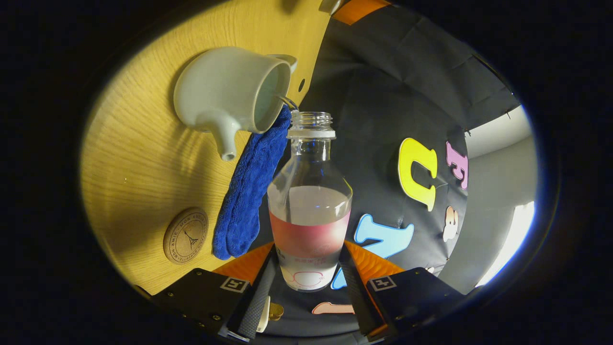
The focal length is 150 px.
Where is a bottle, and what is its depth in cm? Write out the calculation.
Location: (309, 188)
Opposite edges: (268, 201), (351, 201)
Size in pixels = 351 − 268 = 83 px
True size ≈ 5.1 cm
Distance = focal length × true size / size in pixels = 150 × 5.1 / 83 = 9.2 cm
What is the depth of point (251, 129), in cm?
7.3
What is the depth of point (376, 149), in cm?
57.5
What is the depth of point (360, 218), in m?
0.495
